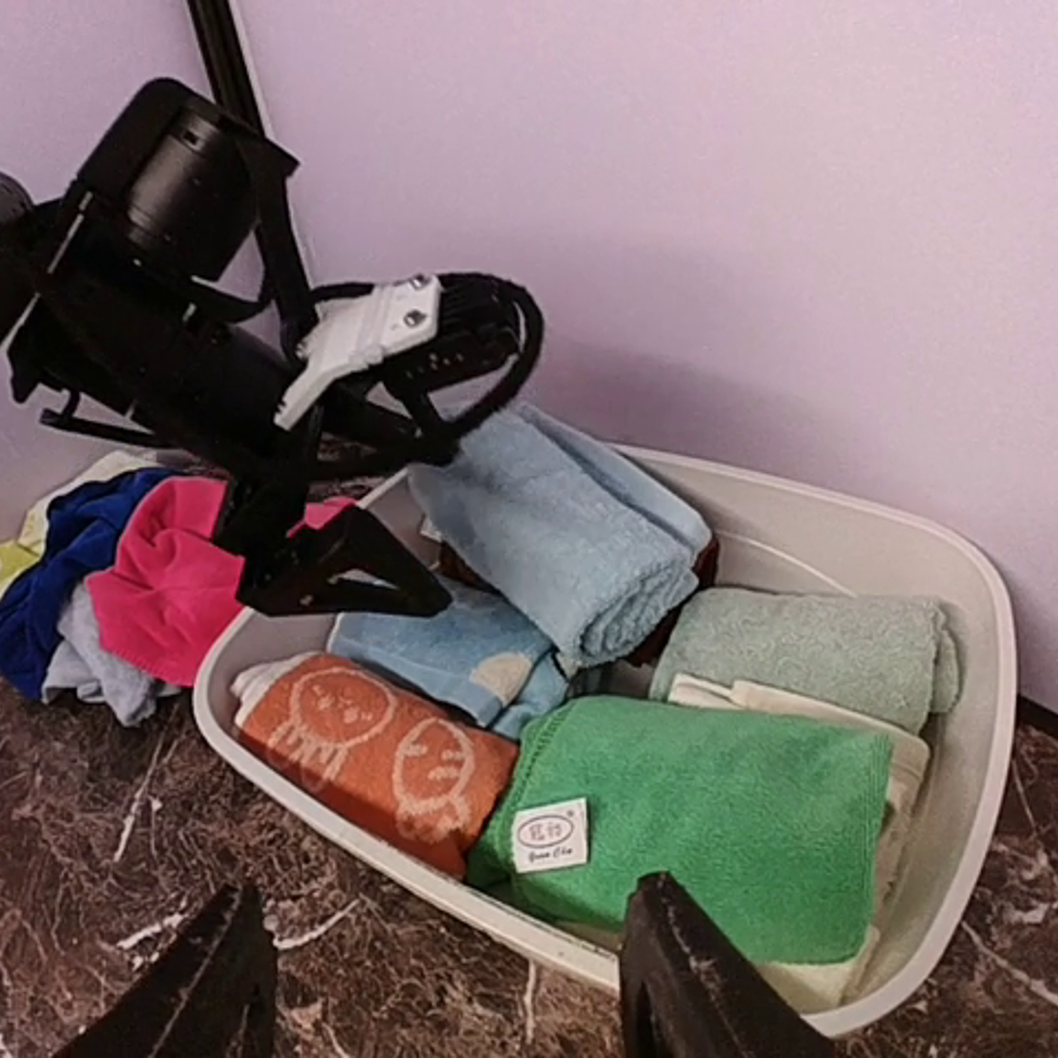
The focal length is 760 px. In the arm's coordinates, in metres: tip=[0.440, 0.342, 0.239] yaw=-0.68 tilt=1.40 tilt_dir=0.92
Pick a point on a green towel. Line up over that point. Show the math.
Green towel: pixel (757, 805)
Where the gripper would land: below the picture
Offset right in the picture ≈ 0.084 m
Offset up in the picture ≈ 0.087 m
Picture right, in the arm's axes = (cos(yaw), sin(yaw)) = (cos(-0.68), sin(-0.68)) = (0.778, -0.629)
Picture up, in the arm's axes = (-sin(yaw), cos(yaw)) = (0.629, 0.778)
Move = offset right × picture right + offset up × picture up = 0.084 × (0.778, -0.629) + 0.087 × (0.629, 0.778) = (0.120, 0.015) m
New position = tip + move = (0.440, 0.342) + (0.120, 0.015) = (0.560, 0.357) m
Distance to move = √(0.120² + 0.015²) = 0.121 m
Lined up to begin with (within 0.02 m)? 0.121 ≥ 0.02, so no
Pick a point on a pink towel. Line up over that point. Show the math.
Pink towel: pixel (164, 605)
Where the gripper would land: below the picture
Offset right in the picture ≈ -0.205 m
Offset up in the picture ≈ 0.286 m
Picture right, in the arm's axes = (cos(yaw), sin(yaw)) = (cos(-0.68), sin(-0.68)) = (0.778, -0.629)
Picture up, in the arm's axes = (-sin(yaw), cos(yaw)) = (0.629, 0.778)
Move = offset right × picture right + offset up × picture up = -0.205 × (0.778, -0.629) + 0.286 × (0.629, 0.778) = (0.020, 0.351) m
New position = tip + move = (0.440, 0.342) + (0.020, 0.351) = (0.460, 0.693) m
Distance to move = √(0.020² + 0.351²) = 0.352 m
Lined up to begin with (within 0.02 m)? 0.352 ≥ 0.02, so no
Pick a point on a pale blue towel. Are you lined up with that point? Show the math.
Pale blue towel: pixel (580, 538)
Where the gripper would land: below the picture
Offset right in the picture ≈ 0.041 m
Offset up in the picture ≈ 0.226 m
Picture right, in the arm's axes = (cos(yaw), sin(yaw)) = (cos(-0.68), sin(-0.68)) = (0.778, -0.629)
Picture up, in the arm's axes = (-sin(yaw), cos(yaw)) = (0.629, 0.778)
Move = offset right × picture right + offset up × picture up = 0.041 × (0.778, -0.629) + 0.226 × (0.629, 0.778) = (0.174, 0.150) m
New position = tip + move = (0.440, 0.342) + (0.174, 0.150) = (0.614, 0.492) m
Distance to move = √(0.174² + 0.150²) = 0.230 m
Lined up (within 0.02 m)? 0.230 ≥ 0.02, so no
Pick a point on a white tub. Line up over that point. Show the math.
White tub: pixel (790, 538)
Where the gripper would land: below the picture
Offset right in the picture ≈ 0.164 m
Offset up in the picture ≈ 0.269 m
Picture right, in the arm's axes = (cos(yaw), sin(yaw)) = (cos(-0.68), sin(-0.68)) = (0.778, -0.629)
Picture up, in the arm's axes = (-sin(yaw), cos(yaw)) = (0.629, 0.778)
Move = offset right × picture right + offset up × picture up = 0.164 × (0.778, -0.629) + 0.269 × (0.629, 0.778) = (0.297, 0.106) m
New position = tip + move = (0.440, 0.342) + (0.297, 0.106) = (0.737, 0.448) m
Distance to move = √(0.297² + 0.106²) = 0.315 m
Lined up to begin with (within 0.02 m)? 0.315 ≥ 0.02, so no
